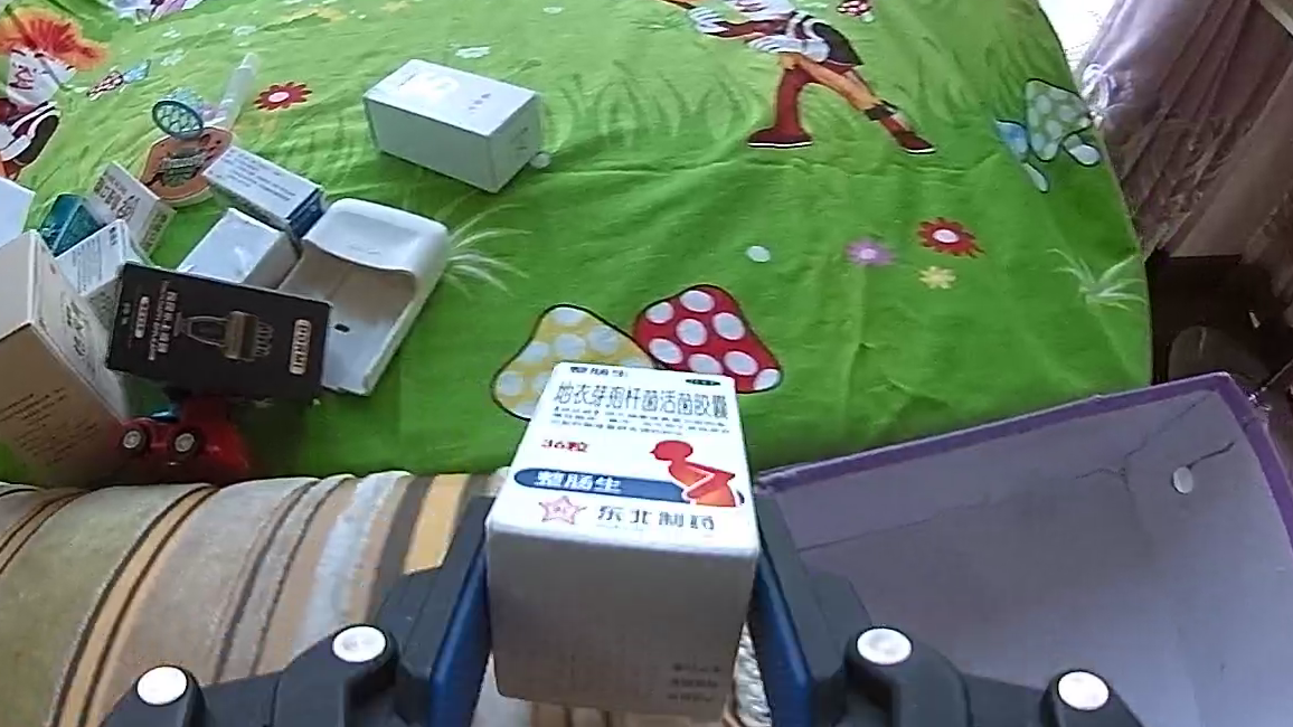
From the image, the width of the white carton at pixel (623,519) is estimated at 1.5 inches.
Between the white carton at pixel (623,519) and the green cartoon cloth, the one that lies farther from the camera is the green cartoon cloth.
